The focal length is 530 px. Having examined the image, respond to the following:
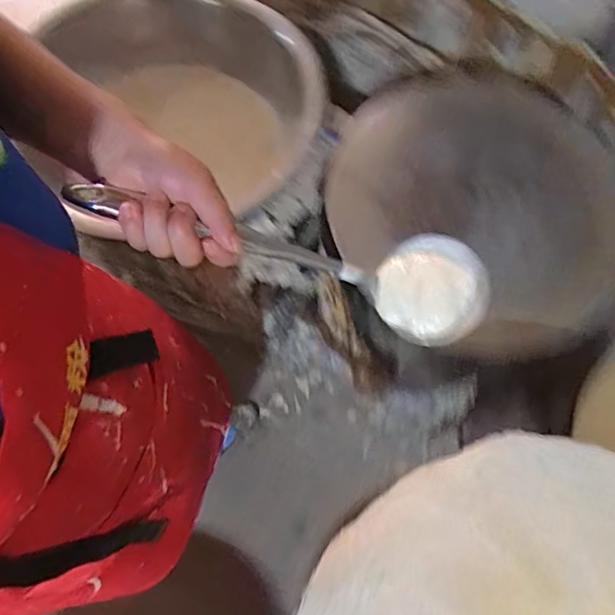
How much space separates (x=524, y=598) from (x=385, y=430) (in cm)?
104.9

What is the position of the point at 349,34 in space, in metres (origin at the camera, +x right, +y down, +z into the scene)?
(0.083, -0.546, 1.060)

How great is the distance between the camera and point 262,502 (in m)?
1.390

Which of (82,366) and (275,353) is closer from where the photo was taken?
(82,366)

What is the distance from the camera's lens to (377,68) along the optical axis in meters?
1.079

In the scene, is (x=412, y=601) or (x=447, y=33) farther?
(x=447, y=33)

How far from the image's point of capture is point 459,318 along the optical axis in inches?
18.11

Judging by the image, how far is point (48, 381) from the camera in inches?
12.95

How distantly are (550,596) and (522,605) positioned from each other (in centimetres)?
2.2

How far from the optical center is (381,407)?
4.672 feet

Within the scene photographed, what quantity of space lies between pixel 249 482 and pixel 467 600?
111.6cm

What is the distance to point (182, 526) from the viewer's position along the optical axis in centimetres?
81.3

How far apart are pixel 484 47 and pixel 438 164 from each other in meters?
0.488

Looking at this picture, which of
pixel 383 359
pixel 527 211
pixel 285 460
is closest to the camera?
pixel 527 211

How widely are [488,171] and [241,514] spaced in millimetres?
1080

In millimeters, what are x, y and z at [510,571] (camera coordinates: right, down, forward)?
(142, 185, 372)

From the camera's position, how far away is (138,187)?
1.233ft

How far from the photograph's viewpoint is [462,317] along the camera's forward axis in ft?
1.509

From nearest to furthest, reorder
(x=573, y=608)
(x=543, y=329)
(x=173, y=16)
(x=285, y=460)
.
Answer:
(x=573, y=608) < (x=543, y=329) < (x=173, y=16) < (x=285, y=460)

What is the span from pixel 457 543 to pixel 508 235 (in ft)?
1.581

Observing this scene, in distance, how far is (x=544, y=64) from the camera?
3.157ft

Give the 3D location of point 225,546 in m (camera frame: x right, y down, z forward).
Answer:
(-0.208, 0.609, 1.348)

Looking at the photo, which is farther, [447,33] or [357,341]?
[447,33]
